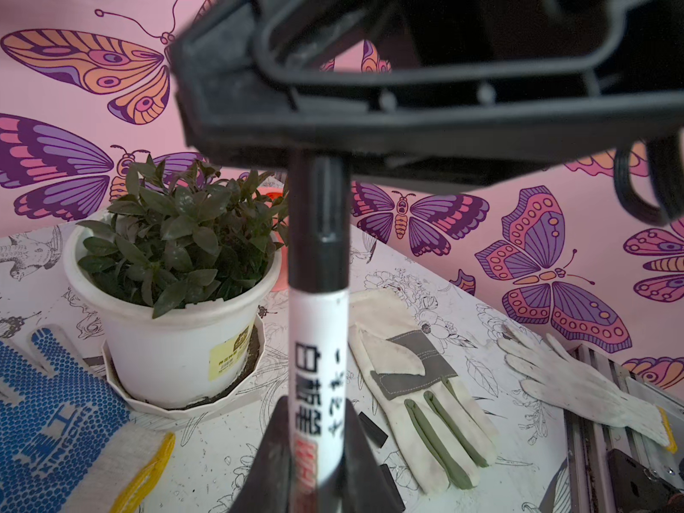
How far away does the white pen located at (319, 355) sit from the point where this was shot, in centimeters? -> About 6.2 centimeters
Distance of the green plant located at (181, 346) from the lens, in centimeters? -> About 20.8 centimeters
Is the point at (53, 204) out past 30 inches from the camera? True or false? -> False
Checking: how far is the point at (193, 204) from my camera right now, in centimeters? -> About 18.6 centimeters
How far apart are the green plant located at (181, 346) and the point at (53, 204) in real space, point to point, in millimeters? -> About 382 millimeters
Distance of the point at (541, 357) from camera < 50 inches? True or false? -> True
